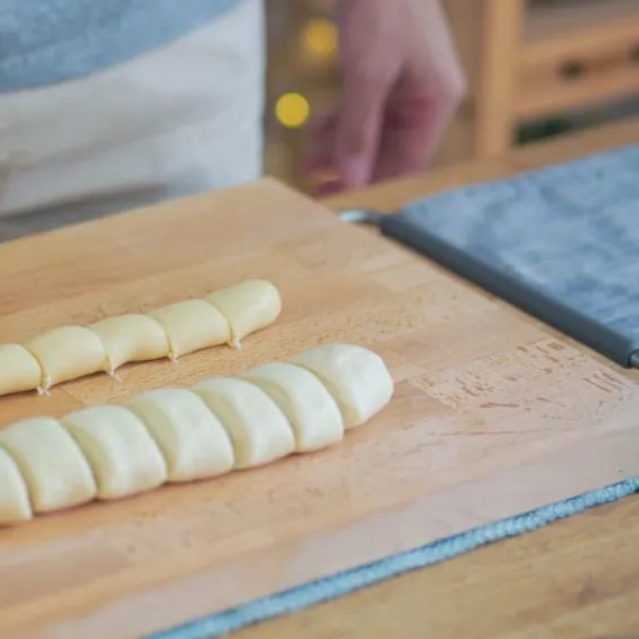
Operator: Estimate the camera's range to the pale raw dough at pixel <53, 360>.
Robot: It's 110.3 centimetres away.
